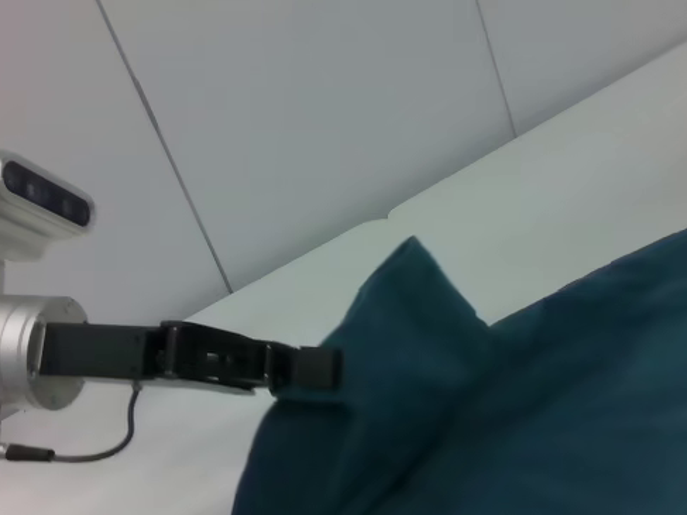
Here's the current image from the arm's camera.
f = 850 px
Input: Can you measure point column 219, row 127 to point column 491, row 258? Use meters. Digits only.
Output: 0.313
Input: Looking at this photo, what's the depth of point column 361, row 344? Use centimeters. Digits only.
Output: 47.6
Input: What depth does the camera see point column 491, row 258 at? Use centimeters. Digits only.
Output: 72.0
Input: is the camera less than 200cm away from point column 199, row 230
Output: yep
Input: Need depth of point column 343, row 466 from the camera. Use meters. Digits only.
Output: 0.461
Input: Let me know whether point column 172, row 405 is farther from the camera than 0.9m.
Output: nope
